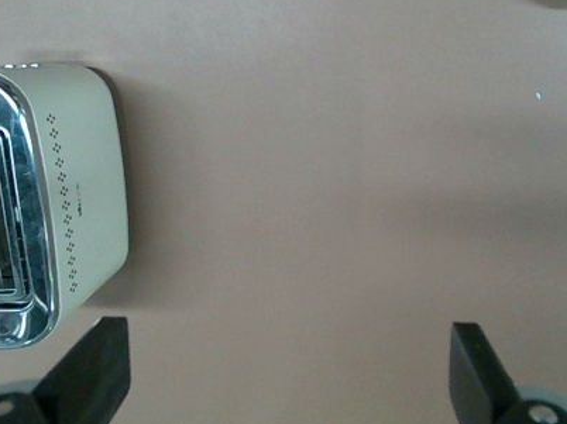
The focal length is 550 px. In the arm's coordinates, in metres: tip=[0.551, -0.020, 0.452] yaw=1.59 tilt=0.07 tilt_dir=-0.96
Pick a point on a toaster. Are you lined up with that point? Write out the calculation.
Toaster: pixel (20, 138)
Spot straight below the gripper: (340, 148)
Offset right in the picture ≈ -0.256 m
Offset up in the picture ≈ 0.036 m
Picture right, in the arm's axes = (cos(yaw), sin(yaw)) = (cos(1.59), sin(1.59)) = (-0.019, 1.000)
Picture up, in the arm's axes = (-sin(yaw), cos(yaw)) = (-1.000, -0.019)
Move = offset right × picture right + offset up × picture up = -0.256 × (-0.019, 1.000) + 0.036 × (-1.000, -0.019) = (-0.031, -0.257) m
Target = tip + move = (0.551, -0.020) + (-0.031, -0.257) = (0.520, -0.277) m
Distance to move = √((-0.031)² + (-0.257)²) = 0.259 m
Lined up (within 0.02 m)? 0.259 ≥ 0.02, so no
